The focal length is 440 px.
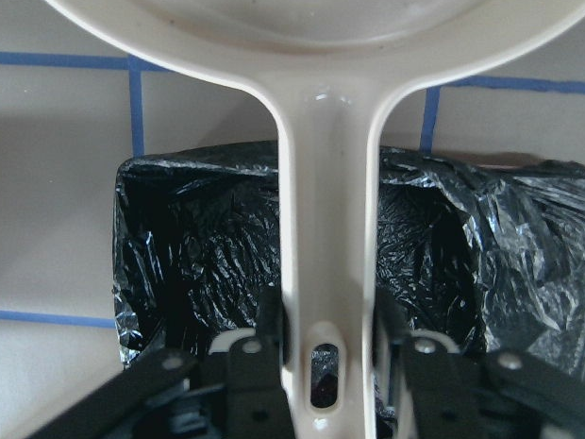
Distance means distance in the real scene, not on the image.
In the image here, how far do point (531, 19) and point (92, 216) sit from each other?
365mm

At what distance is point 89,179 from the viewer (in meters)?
0.383

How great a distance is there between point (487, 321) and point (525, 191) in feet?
0.338

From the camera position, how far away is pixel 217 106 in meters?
0.360

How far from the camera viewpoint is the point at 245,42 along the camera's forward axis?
159mm

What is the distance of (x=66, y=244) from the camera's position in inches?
15.69

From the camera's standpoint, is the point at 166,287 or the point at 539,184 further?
the point at 166,287

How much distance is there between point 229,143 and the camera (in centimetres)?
36.2

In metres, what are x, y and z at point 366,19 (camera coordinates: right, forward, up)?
(0.028, 0.163, 0.075)

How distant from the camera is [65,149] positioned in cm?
37.9

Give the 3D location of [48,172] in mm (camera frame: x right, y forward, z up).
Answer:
(-215, 385, 42)

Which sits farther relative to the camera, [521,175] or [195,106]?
[195,106]

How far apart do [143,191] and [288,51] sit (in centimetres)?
21.7

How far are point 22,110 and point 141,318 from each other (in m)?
0.206

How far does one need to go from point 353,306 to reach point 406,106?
0.818 feet

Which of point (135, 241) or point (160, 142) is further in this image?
point (160, 142)

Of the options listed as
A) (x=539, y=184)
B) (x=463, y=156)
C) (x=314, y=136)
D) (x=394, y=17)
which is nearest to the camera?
(x=314, y=136)

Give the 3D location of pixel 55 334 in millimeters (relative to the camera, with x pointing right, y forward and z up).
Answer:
(-229, 420, -111)

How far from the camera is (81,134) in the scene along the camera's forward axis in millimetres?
375

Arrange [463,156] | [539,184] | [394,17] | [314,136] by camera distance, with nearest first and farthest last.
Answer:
1. [314,136]
2. [394,17]
3. [539,184]
4. [463,156]

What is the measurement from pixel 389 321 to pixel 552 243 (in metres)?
0.260

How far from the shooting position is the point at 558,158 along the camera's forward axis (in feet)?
1.153

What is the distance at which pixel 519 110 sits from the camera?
0.346m
